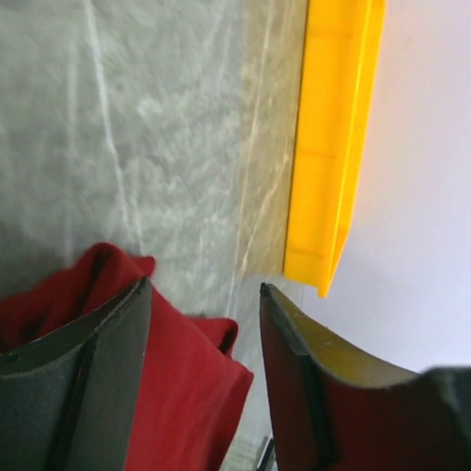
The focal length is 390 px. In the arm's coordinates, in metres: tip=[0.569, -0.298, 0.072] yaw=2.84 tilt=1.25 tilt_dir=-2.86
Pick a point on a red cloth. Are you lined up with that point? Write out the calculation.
Red cloth: pixel (193, 388)
Where the gripper would land if lowered vertically: (120, 273)
Offset right in the picture: about 0.054 m
Offset up in the picture: about -0.096 m
Picture right, in the arm's axes = (cos(yaw), sin(yaw)) = (cos(2.84), sin(2.84)) = (-0.955, 0.297)
Picture up, in the arm's axes = (-sin(yaw), cos(yaw)) = (-0.297, -0.955)
Move = offset right * picture right + offset up * picture up = 0.054 * (-0.955, 0.297) + (-0.096) * (-0.297, -0.955) = (-0.023, 0.108) m
New position = tip + move = (0.569, -0.298) + (-0.023, 0.108) = (0.546, -0.190) m
Length of the move = sqrt((-0.023)^2 + 0.108^2) = 0.110 m
Lined up (within 0.02 m)? 0.110 >= 0.02, so no
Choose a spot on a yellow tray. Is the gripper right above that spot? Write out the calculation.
Yellow tray: pixel (343, 27)
Where the gripper would land if lowered vertically: (120, 273)
Offset right in the picture: about 0.326 m
Offset up in the picture: about 0.144 m
Picture right, in the arm's axes = (cos(yaw), sin(yaw)) = (cos(2.84), sin(2.84)) = (-0.955, 0.297)
Picture up, in the arm's axes = (-sin(yaw), cos(yaw)) = (-0.297, -0.955)
Move = offset right * picture right + offset up * picture up = 0.326 * (-0.955, 0.297) + 0.144 * (-0.297, -0.955) = (-0.354, -0.041) m
New position = tip + move = (0.569, -0.298) + (-0.354, -0.041) = (0.215, -0.339) m
Length of the move = sqrt((-0.354)^2 + (-0.041)^2) = 0.356 m
Lined up (within 0.02 m)? 0.356 >= 0.02, so no
